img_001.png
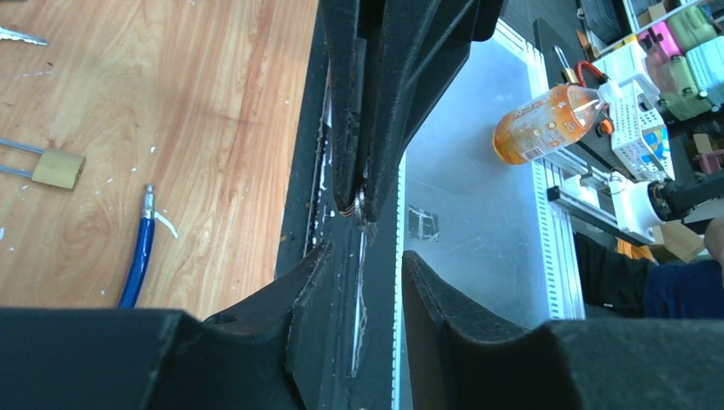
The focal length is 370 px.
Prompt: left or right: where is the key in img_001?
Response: left

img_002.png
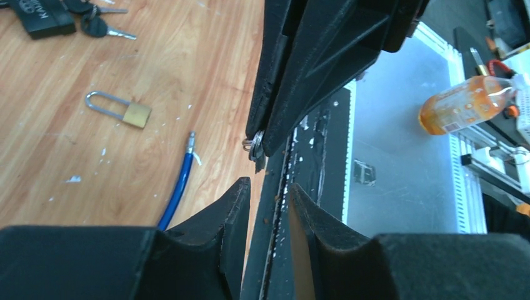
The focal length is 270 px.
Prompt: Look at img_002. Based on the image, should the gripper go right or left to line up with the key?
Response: left

